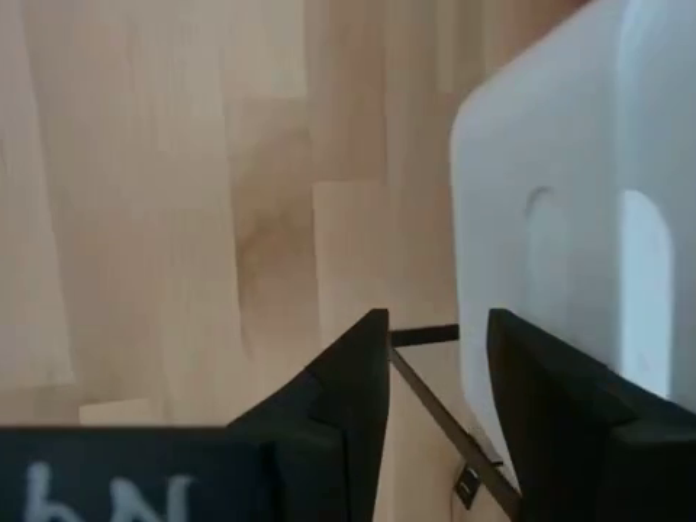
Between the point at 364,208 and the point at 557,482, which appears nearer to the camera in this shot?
the point at 557,482

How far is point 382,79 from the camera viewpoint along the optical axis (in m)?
0.281

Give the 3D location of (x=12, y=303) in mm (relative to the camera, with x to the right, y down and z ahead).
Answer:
(-177, 23, 262)

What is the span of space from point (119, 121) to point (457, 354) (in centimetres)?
24.8

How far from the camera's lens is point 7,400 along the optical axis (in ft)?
0.885

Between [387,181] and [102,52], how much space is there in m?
0.167

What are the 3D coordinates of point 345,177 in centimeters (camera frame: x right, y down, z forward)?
(-0.1, -5.0, 28.7)

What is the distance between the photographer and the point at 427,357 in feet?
1.035

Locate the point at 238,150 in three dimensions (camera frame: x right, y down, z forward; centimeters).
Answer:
(-6.1, -6.3, 27.3)

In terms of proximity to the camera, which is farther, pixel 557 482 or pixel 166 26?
pixel 166 26

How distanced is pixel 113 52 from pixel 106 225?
0.295 feet

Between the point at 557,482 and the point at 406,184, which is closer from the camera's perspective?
the point at 557,482

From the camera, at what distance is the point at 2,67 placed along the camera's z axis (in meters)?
0.245

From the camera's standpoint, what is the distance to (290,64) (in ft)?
0.888

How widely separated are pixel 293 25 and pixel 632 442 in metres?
0.272

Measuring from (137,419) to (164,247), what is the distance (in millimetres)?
104

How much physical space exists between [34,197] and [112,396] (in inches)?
4.58

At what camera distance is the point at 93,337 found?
0.273 m

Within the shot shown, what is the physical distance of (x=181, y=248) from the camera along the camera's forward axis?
0.275 meters

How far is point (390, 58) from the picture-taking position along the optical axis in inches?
11.03

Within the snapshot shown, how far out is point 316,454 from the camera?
5.3cm
